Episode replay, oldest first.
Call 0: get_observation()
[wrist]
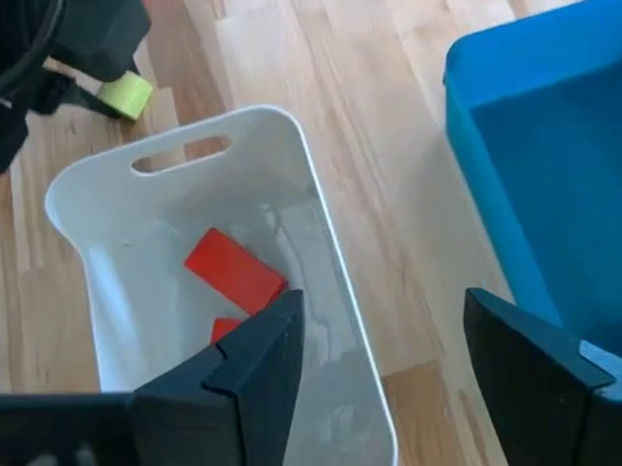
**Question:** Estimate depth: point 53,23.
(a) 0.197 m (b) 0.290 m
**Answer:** a

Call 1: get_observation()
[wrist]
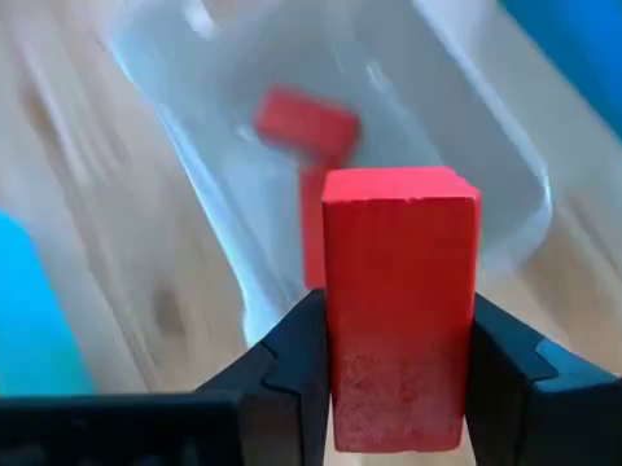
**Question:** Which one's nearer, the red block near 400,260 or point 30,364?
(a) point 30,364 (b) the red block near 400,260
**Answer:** b

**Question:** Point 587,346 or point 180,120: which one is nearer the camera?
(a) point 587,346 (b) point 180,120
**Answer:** a

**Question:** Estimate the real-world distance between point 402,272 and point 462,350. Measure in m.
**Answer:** 0.021 m.

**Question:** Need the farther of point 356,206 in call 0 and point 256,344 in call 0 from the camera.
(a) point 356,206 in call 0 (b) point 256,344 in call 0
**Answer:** a

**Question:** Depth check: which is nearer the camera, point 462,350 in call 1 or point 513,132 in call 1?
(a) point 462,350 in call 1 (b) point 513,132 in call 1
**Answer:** a

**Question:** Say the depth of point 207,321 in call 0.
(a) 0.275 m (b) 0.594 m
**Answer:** a

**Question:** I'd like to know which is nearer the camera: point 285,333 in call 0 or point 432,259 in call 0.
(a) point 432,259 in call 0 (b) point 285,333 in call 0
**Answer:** b

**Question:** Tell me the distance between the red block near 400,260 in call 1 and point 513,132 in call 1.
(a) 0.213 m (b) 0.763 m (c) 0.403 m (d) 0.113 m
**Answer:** a

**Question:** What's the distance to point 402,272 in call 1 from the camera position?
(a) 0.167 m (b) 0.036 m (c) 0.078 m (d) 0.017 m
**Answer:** c

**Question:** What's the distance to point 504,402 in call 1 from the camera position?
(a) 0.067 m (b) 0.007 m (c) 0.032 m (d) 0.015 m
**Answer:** a

